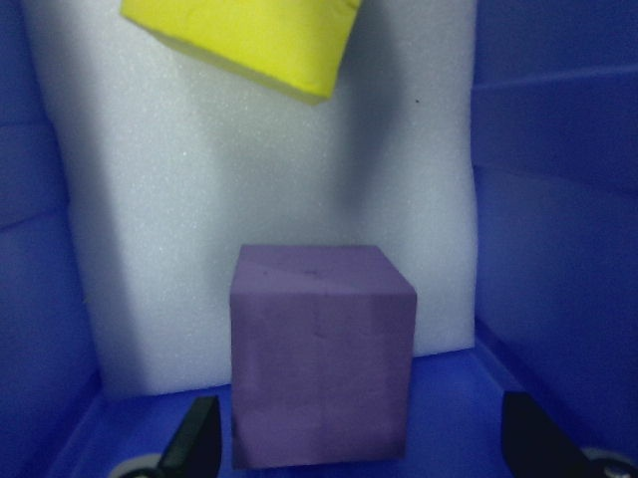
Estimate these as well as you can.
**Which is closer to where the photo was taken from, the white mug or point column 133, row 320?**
No white mug in view, so I can't say.

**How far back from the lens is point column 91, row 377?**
Maybe 0.197 m.

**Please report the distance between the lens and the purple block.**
Its depth is about 0.148 m.

